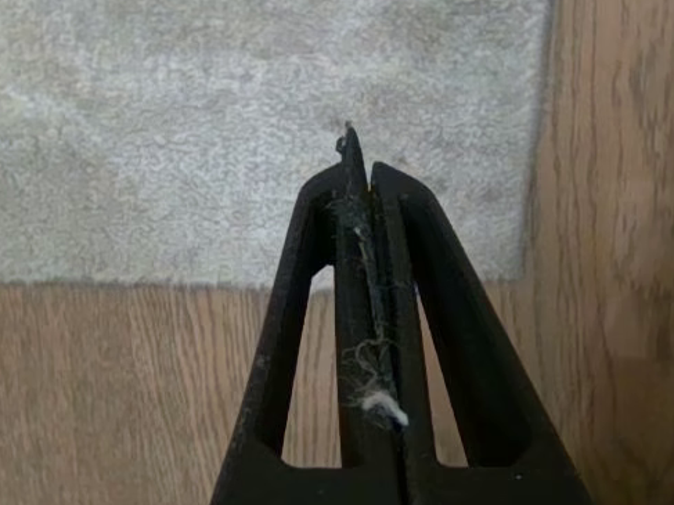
depth to point 44,367: 54.0 centimetres
point 469,132 distance from point 122,233: 19.7 centimetres
distance camera to point 469,132: 47.1 centimetres
depth to point 267,172: 47.8 centimetres
distance point 274,65 to point 267,172: 5.7 centimetres
measured depth of point 274,65: 45.9 centimetres
camera depth of point 611,173: 50.2 centimetres
